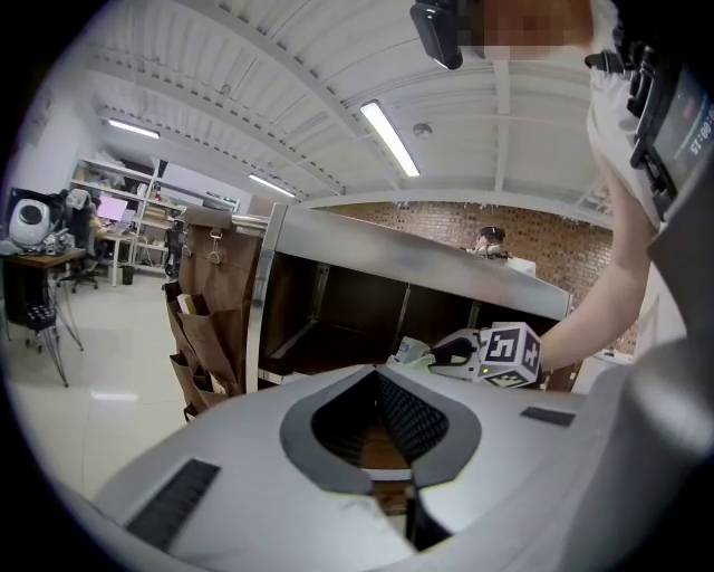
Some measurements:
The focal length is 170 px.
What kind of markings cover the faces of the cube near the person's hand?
The cube's faces carry black-and-white square marker patterns.
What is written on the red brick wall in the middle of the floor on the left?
The floor on the left has no brick wall in the middle of it; the brick wall is in the background on the right.
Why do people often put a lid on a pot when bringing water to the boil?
The lid traps heat and steam, so the water boils sooner.
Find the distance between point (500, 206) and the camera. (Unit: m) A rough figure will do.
1.9 m
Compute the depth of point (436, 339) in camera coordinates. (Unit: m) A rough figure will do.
0.7 m
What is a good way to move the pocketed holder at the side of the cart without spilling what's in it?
Keep it upright, holding the top
